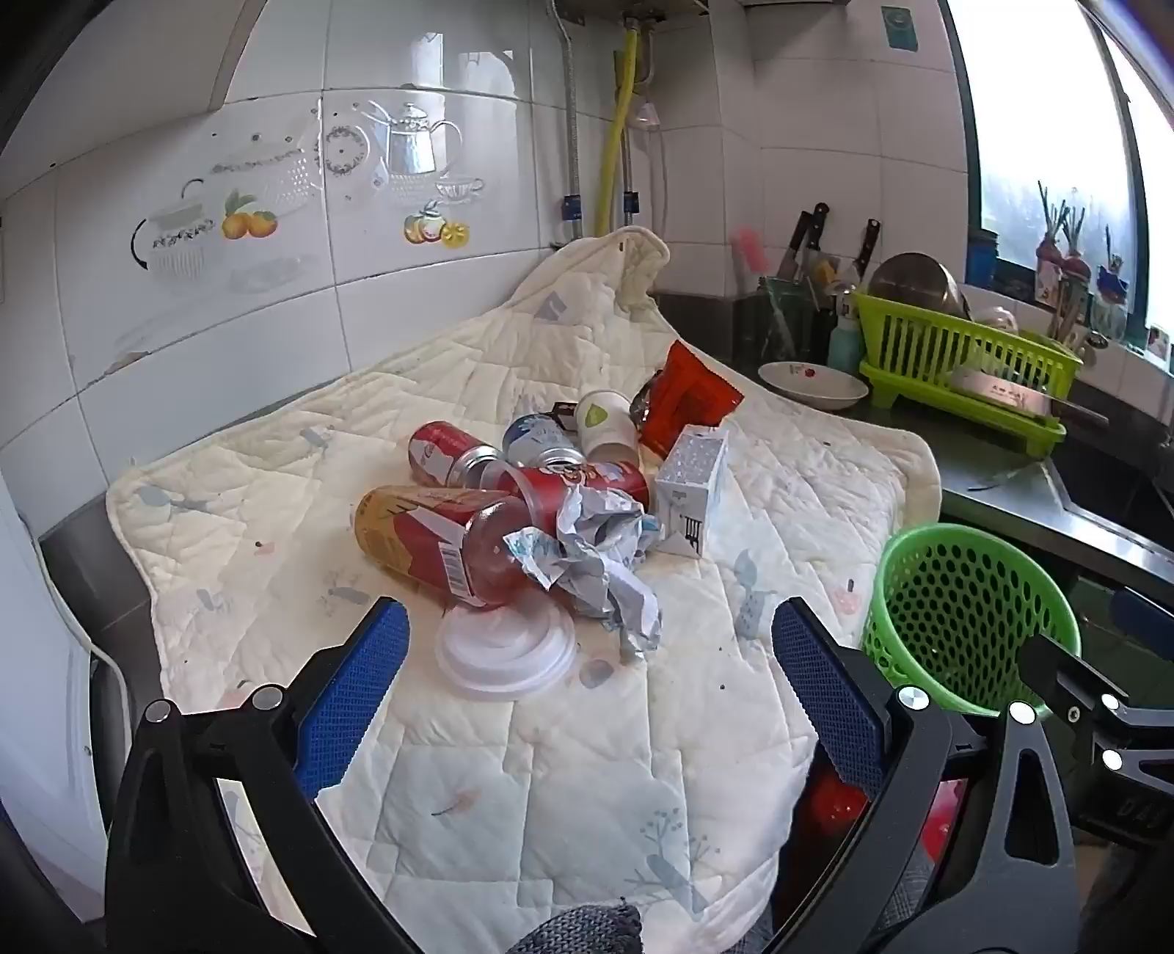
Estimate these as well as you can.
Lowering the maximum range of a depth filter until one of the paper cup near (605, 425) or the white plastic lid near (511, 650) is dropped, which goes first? the paper cup
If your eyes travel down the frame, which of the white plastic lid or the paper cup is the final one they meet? the white plastic lid
